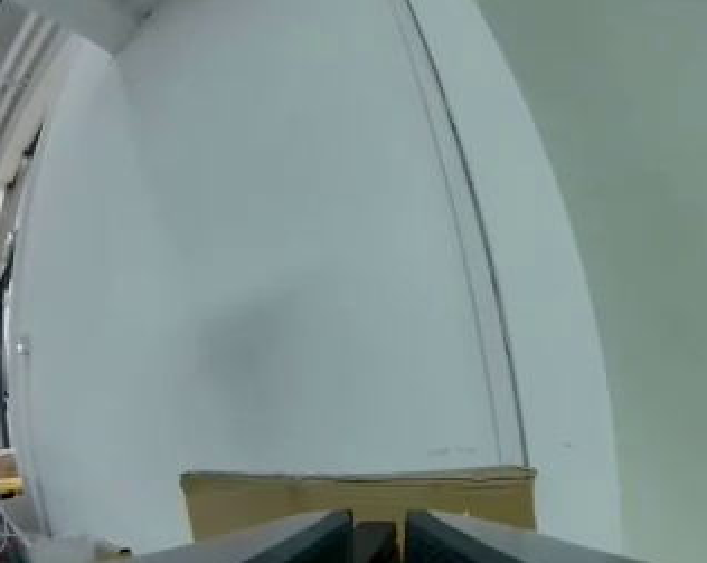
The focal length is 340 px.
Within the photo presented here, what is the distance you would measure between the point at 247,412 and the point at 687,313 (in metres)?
0.68

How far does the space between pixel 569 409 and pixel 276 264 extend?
0.46m

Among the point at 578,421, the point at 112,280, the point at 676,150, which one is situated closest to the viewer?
the point at 578,421

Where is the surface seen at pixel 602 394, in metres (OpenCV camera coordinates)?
(0.254, 0.108, 0.276)

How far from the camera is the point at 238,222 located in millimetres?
614

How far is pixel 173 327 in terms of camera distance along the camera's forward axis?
65.5 centimetres

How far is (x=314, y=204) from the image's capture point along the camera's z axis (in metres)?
0.54

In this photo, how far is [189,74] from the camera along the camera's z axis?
2.817ft

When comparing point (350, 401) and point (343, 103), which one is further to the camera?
point (343, 103)

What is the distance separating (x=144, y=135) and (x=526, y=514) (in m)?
1.22

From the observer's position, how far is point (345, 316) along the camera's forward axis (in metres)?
0.47

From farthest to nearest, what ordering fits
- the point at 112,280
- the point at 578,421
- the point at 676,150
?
the point at 112,280 → the point at 676,150 → the point at 578,421

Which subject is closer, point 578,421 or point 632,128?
point 578,421

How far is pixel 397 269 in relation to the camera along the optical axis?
0.45 metres

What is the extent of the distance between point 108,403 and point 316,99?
871 millimetres

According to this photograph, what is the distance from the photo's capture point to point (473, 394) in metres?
0.36

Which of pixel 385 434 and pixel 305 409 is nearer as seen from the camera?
pixel 385 434

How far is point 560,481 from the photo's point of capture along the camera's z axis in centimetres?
27.2

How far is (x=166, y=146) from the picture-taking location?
816mm

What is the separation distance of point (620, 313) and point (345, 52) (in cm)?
63.5

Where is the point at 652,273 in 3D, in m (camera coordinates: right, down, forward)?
(0.405, -0.026, 0.365)

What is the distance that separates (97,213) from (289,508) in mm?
1072

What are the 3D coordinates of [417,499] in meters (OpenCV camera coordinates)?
(0.070, 0.247, 0.330)
